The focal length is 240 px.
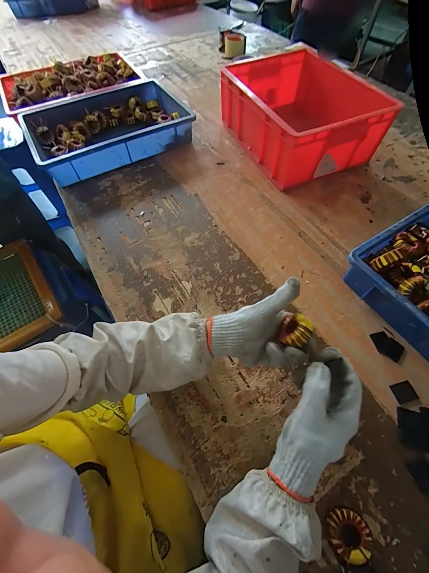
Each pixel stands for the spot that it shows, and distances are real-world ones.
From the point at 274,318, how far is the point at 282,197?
1.352 feet

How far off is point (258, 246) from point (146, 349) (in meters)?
0.334

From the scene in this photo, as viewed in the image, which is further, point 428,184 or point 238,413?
point 428,184

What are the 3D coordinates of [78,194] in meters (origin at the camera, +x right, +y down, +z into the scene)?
(-0.362, -0.245, 0.636)

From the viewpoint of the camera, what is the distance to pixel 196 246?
0.543 metres

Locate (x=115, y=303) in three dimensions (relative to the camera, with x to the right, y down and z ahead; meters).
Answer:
(-0.195, 0.034, 0.472)

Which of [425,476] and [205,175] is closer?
[425,476]

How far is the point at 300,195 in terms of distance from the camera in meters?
0.630

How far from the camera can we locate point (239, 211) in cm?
60.0

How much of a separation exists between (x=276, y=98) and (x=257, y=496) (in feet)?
3.502

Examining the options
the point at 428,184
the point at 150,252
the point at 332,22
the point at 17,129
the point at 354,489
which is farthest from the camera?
the point at 332,22

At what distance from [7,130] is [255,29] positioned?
4.466 ft

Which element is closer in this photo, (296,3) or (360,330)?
(360,330)

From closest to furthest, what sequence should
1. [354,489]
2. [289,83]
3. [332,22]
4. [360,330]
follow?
[354,489] → [360,330] → [289,83] → [332,22]

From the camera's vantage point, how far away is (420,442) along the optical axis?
34.7 centimetres

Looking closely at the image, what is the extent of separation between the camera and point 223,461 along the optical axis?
34.2cm

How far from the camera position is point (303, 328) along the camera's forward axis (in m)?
0.309

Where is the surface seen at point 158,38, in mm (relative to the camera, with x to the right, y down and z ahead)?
(-283, -1247, 1205)

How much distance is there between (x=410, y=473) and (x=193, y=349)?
34.6cm

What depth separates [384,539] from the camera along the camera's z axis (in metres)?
0.300

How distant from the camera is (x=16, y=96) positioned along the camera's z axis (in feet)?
2.526

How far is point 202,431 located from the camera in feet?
1.188

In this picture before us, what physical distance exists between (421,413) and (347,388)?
0.197m
